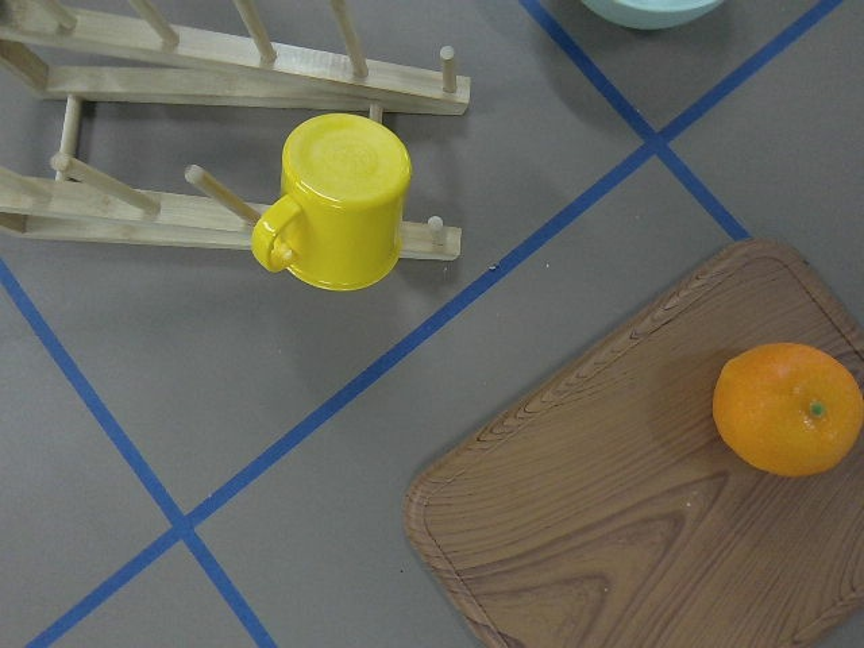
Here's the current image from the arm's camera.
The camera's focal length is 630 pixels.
Operator: From the camera's spot, on which side of the yellow cup should I tell someone to look for the orange @ column 787, row 401, right or left?
(A) left (B) right
Robot: (B) right
Operator: If the arm carries something sideways from the yellow cup to the orange @ column 787, row 401, which direction does it move across the picture, left or right?
(A) right (B) left
Robot: (A) right
Operator: With y measured upward from the image's bottom edge, is the y of the yellow cup less than the y of the orange @ column 787, row 401?
(A) yes (B) no
Robot: (B) no
